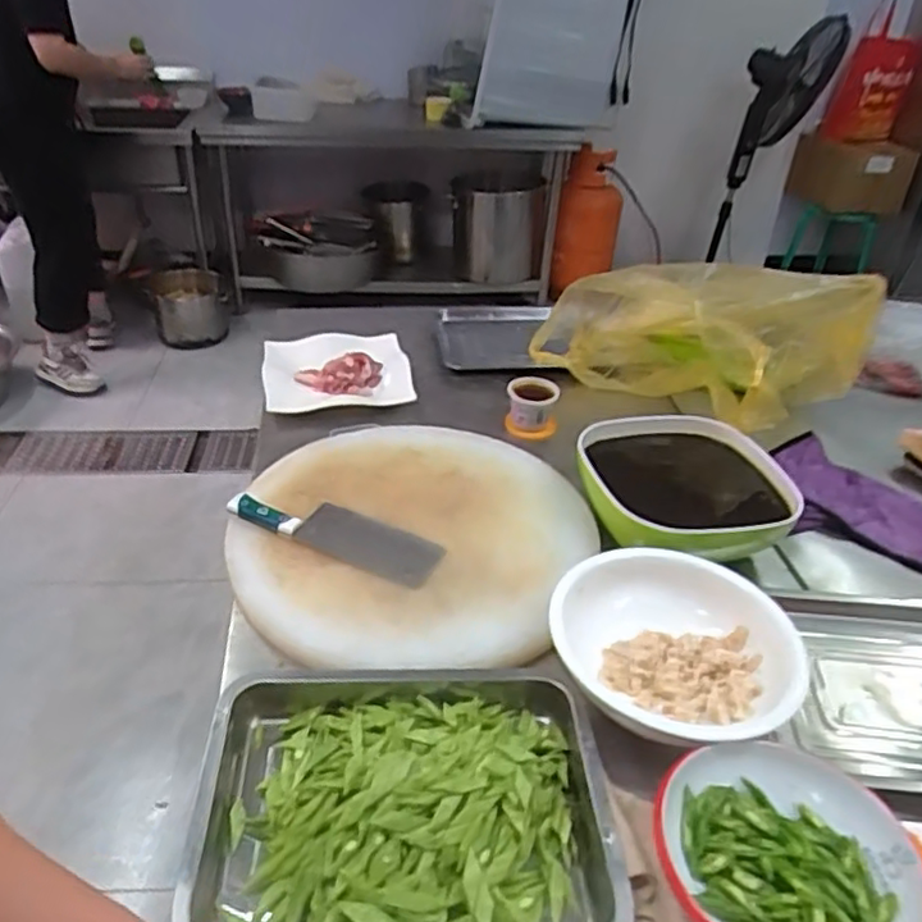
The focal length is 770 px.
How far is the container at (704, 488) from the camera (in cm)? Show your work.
Opposite edges: (577, 469), (804, 503)
Physical span ≈ 29.8 cm
Apparent span = sqrt((804 - 577)^2 + (503 - 469)^2) = 230 px
Depth = focal length * physical span / apparent span = 770 * 29.8 / 230 = 99.8 cm
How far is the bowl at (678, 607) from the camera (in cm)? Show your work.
Opposite edges: (554, 646), (805, 646)
Physical span ≈ 25.9 cm
Apparent span = 805 - 554 = 251 px
Depth = focal length * physical span / apparent span = 770 * 25.9 / 251 = 79.5 cm
